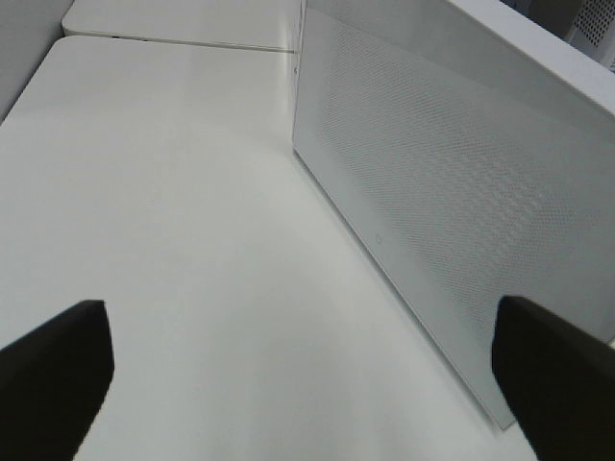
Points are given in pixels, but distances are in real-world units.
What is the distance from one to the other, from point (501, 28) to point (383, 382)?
257 millimetres

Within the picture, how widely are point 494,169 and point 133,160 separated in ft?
1.229

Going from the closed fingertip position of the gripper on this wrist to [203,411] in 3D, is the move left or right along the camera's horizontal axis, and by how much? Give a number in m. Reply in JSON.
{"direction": "left", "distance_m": 0.073}

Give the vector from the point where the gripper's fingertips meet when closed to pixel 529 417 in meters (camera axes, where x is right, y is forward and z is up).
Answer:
(0.050, -0.015, -0.014)

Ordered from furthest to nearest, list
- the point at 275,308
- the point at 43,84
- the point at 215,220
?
the point at 43,84, the point at 215,220, the point at 275,308

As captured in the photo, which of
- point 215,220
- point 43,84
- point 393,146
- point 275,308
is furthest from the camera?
point 43,84

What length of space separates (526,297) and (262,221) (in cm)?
25.4

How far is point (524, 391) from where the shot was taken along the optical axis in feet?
0.354

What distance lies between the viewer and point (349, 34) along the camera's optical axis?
36.8 cm

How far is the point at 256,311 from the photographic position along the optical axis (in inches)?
15.57

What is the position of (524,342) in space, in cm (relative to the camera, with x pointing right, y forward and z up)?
(4.9, 10.7, -3.0)

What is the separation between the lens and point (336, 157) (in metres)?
0.442

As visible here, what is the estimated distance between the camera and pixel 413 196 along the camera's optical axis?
1.143 feet

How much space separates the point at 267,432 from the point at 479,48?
0.280 m

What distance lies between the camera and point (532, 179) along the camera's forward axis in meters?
0.248

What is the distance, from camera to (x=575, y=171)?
0.738 feet

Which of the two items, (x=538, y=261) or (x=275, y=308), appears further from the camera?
(x=275, y=308)

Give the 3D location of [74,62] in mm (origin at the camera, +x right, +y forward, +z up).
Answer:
(-299, 619, 190)

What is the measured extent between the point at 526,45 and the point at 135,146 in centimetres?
41.1

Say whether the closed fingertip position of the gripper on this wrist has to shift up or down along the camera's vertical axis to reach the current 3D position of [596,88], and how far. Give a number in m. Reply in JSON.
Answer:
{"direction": "up", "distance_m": 0.085}

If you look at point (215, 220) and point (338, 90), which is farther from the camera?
point (215, 220)

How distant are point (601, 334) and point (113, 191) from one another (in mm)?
420

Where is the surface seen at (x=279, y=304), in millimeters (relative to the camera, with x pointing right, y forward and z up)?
(-22, 401, -81)

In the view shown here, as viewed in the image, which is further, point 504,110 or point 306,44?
point 306,44

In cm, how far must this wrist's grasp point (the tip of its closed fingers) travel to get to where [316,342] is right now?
27.0

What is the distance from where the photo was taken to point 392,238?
0.395m

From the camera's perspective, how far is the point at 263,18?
2.392 feet
